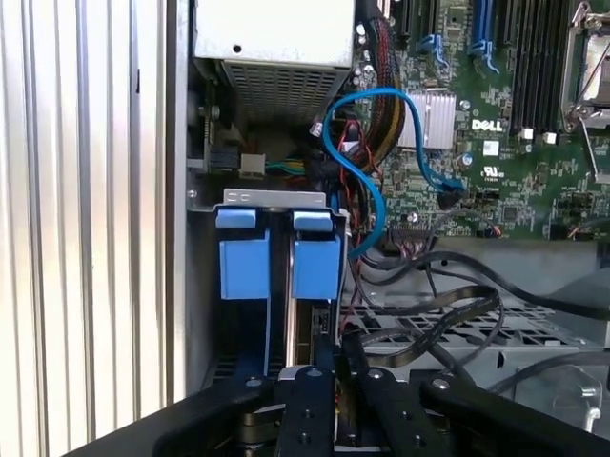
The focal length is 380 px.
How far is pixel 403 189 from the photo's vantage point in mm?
306

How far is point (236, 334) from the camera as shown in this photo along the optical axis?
293mm

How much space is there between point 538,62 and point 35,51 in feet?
1.304

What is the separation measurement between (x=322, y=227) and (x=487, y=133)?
0.217 meters

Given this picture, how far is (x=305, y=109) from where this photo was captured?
225 mm

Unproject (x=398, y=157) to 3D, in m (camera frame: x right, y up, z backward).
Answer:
(0.076, 0.061, -0.302)

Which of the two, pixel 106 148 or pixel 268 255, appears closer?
pixel 268 255

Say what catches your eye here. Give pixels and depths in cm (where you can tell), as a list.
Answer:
- blue data cable (385, 92)
- disk (315, 267): 16.7 cm

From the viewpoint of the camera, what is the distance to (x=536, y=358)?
0.243 m

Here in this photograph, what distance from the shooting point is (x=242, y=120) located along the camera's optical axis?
0.232m

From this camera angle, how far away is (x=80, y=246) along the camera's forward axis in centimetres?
30.4

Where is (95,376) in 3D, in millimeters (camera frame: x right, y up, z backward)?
(-175, -120, -314)

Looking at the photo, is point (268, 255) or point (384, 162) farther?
point (384, 162)

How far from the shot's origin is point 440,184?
30.8 cm

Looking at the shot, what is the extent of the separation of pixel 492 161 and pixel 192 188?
25.8 cm

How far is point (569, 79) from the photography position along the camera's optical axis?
308 mm

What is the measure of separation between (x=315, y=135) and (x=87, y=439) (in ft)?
1.038

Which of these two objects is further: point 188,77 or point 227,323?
point 227,323
